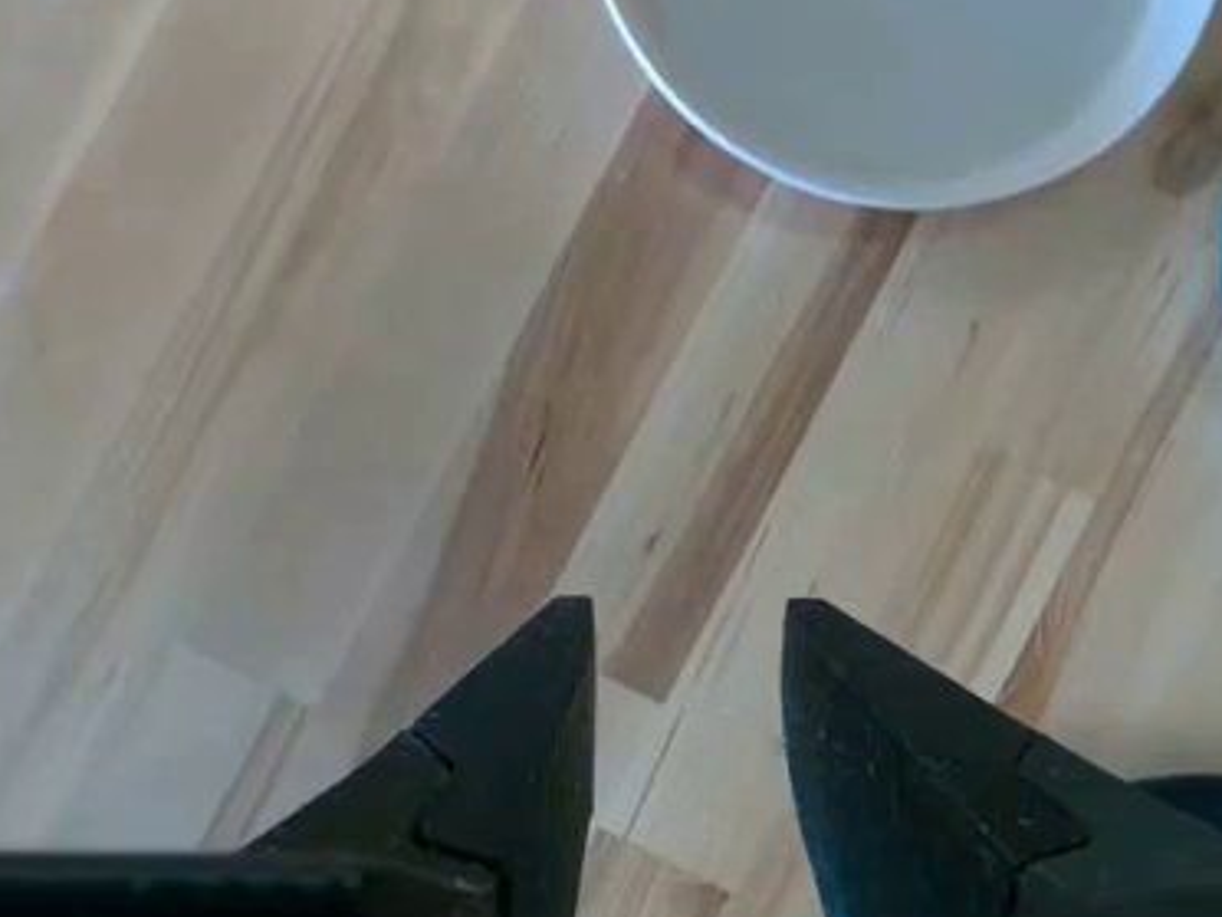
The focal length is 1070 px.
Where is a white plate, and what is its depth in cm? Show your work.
Position in the image: (914, 24)
Opposite edges: (622, 36), (1197, 36)
Apparent size = 1197 - 622 = 575 px
Physical size ≈ 16.7 cm
Distance from the camera = focal length × physical size / apparent size = 1070 × 16.7 / 575 = 31.1 cm
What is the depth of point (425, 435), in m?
0.308
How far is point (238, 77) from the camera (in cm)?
30.7
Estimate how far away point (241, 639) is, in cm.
30.4
